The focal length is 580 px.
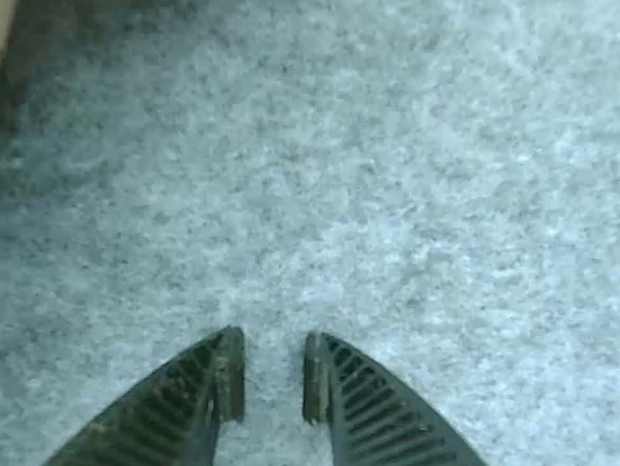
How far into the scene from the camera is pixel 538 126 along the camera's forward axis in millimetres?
133

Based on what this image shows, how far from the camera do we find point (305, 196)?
0.13 metres

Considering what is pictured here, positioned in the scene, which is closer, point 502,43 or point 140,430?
point 140,430

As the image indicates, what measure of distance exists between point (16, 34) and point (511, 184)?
0.12 m

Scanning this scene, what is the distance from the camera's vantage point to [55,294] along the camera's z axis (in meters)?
0.13

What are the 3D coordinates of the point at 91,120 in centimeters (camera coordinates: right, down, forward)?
(-4.8, -2.5, 12.7)

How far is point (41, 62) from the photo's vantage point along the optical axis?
0.412 feet

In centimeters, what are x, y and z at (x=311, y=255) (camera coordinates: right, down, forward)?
(0.0, 0.5, 13.2)

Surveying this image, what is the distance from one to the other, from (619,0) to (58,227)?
0.444ft

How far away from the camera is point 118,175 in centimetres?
12.8

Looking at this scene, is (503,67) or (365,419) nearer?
(365,419)

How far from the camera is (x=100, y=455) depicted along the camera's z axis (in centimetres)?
8.7

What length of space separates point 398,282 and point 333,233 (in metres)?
0.02

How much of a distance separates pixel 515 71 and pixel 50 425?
131 mm

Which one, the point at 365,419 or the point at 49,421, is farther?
the point at 49,421

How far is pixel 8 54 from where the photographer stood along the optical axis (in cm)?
12.5

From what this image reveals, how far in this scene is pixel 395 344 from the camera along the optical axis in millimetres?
134

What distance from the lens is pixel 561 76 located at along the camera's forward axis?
0.13 m

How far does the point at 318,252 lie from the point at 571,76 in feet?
0.23

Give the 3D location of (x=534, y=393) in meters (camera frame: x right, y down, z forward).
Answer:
(0.052, 0.037, 0.137)

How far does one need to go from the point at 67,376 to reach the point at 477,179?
103mm
